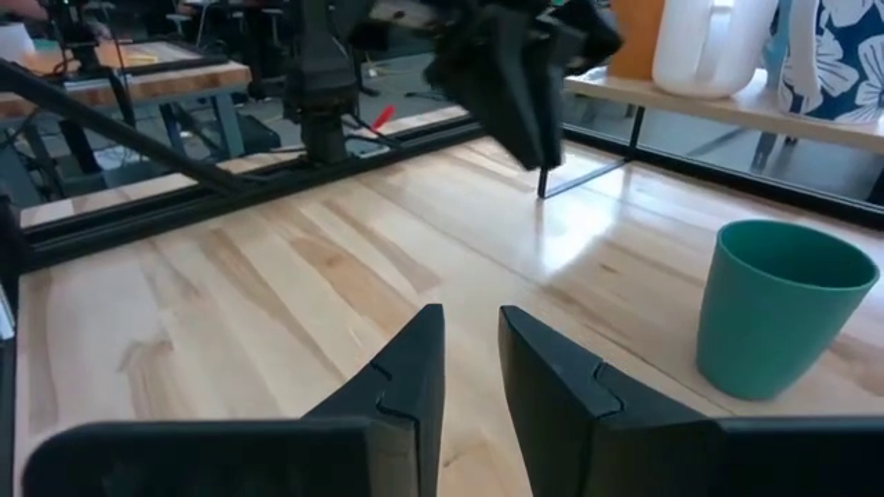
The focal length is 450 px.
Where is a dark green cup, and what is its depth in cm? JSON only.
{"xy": [771, 260], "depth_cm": 30.0}
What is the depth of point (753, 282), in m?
0.251
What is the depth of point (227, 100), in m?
1.504
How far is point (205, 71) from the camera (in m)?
1.389
